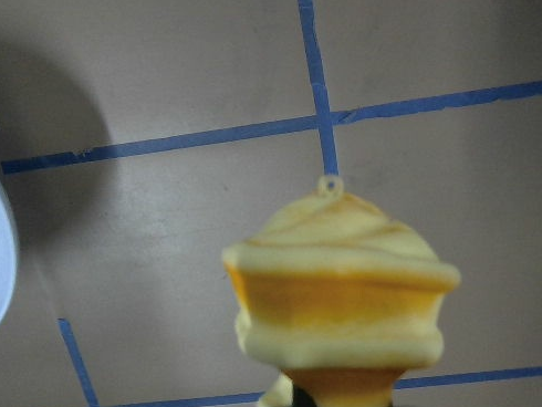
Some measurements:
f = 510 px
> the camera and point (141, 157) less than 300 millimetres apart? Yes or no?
no
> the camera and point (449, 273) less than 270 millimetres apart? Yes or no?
yes
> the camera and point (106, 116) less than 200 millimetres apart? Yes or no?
no
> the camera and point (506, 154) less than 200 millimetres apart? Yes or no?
no
